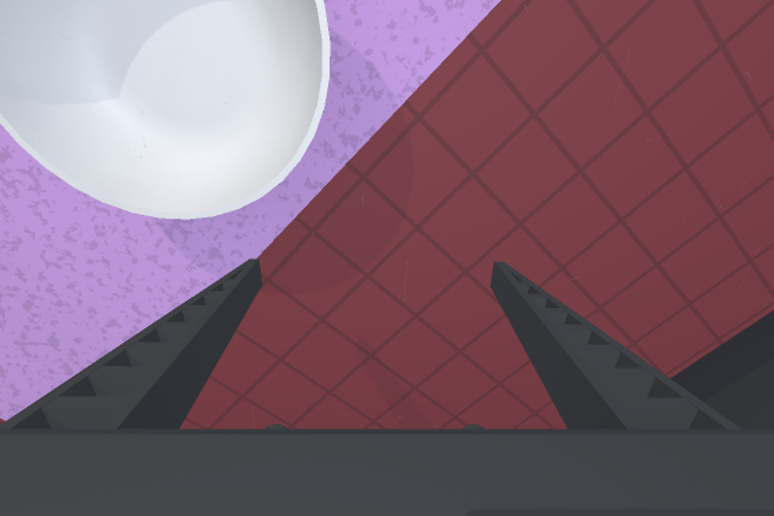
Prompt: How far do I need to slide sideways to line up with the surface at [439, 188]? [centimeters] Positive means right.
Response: 3.5

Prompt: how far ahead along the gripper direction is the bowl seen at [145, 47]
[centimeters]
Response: 3.6

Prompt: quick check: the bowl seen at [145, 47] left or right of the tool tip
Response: left

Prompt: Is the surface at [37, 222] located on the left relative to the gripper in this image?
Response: yes

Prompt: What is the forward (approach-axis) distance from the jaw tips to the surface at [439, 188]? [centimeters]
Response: 4.2

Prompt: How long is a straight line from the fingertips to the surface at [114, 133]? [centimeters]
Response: 14.1

